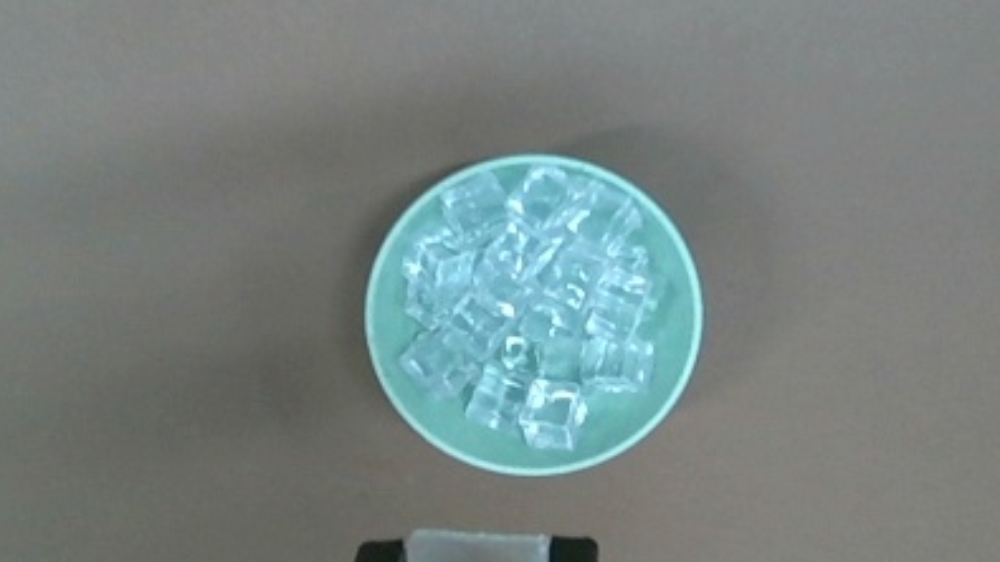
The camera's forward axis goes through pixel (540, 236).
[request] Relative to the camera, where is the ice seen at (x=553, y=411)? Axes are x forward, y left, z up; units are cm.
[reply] (41.5, -0.6, -7.4)
